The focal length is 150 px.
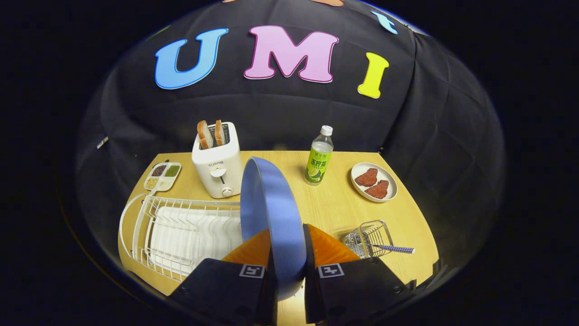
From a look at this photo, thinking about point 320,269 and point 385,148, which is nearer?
point 320,269

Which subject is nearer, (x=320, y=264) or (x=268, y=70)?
(x=320, y=264)

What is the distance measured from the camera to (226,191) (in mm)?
346

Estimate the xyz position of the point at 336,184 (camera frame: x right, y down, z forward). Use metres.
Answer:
(0.144, 0.061, 0.477)

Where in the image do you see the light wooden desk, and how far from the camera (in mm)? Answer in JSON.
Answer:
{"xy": [334, 203], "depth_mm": 416}

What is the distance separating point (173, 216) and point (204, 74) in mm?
535

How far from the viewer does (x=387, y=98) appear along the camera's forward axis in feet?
1.95

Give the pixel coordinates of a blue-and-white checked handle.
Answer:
(396,248)

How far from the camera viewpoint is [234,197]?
1.263 feet

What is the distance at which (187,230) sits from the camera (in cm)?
26.9

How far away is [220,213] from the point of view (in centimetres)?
32.8

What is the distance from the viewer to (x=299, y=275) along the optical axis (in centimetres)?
7.3

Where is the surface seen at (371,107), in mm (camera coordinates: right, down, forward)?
(403, -363, 626)

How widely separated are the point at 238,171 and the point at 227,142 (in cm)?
8.8

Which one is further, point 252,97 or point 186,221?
point 252,97

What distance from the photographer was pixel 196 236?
10.48 inches

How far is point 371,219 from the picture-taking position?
378mm

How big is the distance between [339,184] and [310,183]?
0.11 m

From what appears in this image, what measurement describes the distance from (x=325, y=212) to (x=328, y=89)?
53.2cm
